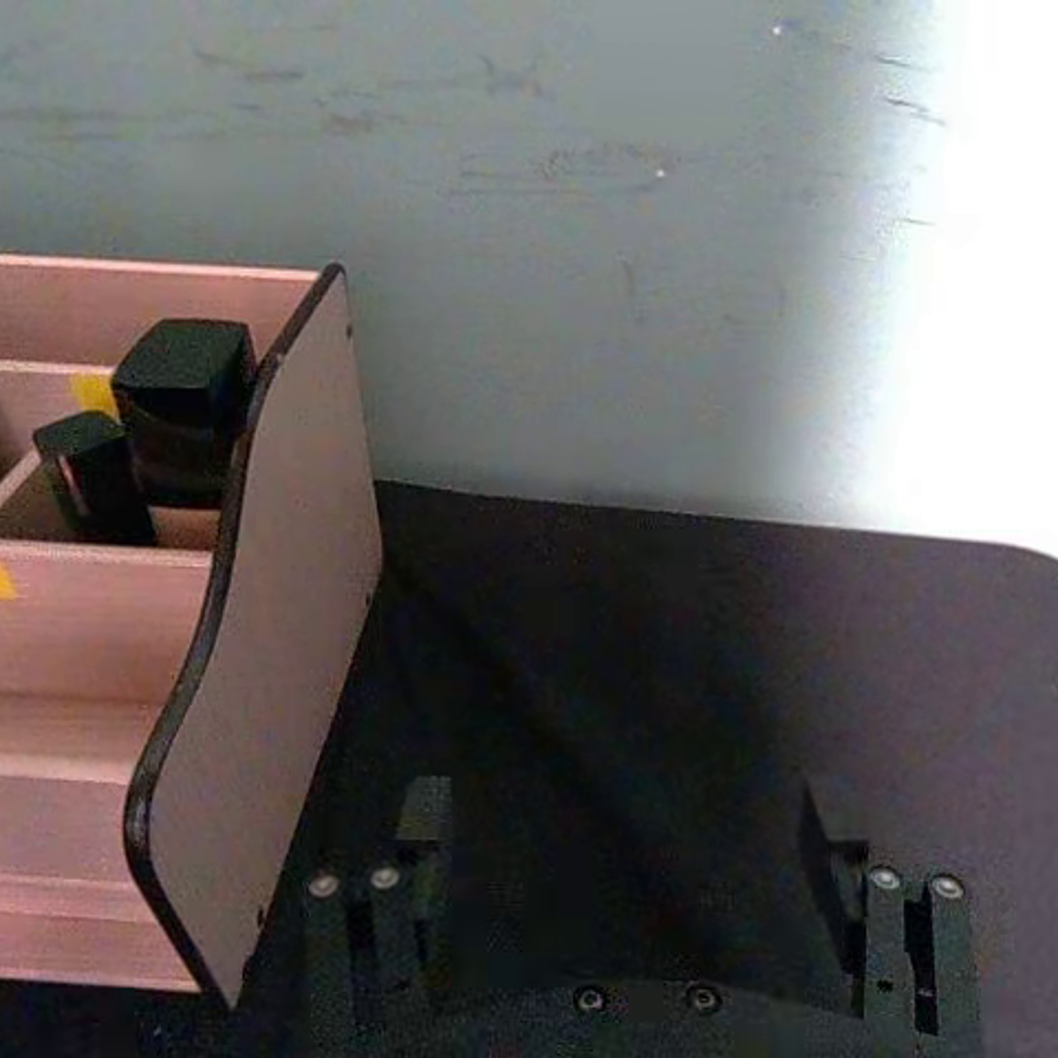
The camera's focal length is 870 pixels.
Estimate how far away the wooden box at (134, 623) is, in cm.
27.5
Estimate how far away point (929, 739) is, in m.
0.323
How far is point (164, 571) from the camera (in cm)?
22.9
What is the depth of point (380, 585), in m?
0.370
